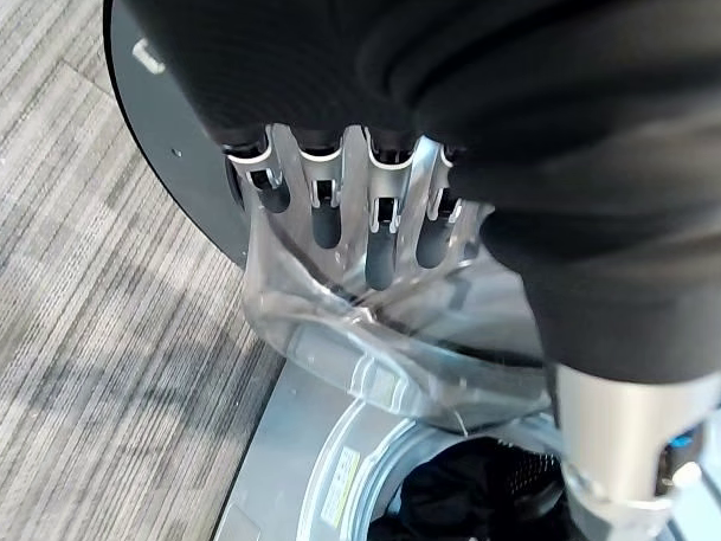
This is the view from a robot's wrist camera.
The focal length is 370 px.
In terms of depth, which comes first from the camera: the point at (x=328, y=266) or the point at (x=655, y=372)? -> the point at (x=655, y=372)
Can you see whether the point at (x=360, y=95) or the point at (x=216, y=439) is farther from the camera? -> the point at (x=216, y=439)
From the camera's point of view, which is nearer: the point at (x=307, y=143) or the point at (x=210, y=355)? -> the point at (x=307, y=143)
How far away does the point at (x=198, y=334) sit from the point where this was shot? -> approximately 58.0cm
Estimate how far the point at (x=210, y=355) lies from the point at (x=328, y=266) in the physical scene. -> approximately 44.4cm
